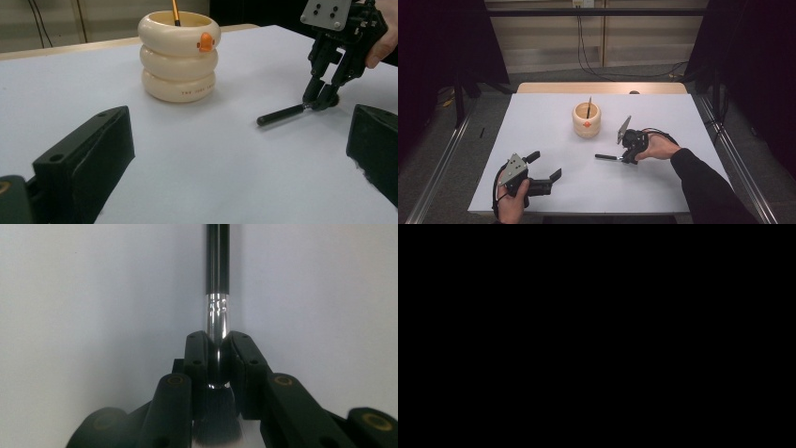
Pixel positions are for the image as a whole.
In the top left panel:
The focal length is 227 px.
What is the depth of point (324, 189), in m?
0.208
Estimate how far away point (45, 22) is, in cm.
119.9
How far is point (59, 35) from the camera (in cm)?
127.4
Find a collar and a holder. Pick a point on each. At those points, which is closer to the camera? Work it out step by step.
Collar: pixel (307, 107), depth ≈ 31.4 cm
Holder: pixel (179, 60), depth ≈ 26.3 cm
Compare the depths: 26.3 < 31.4
Answer: holder
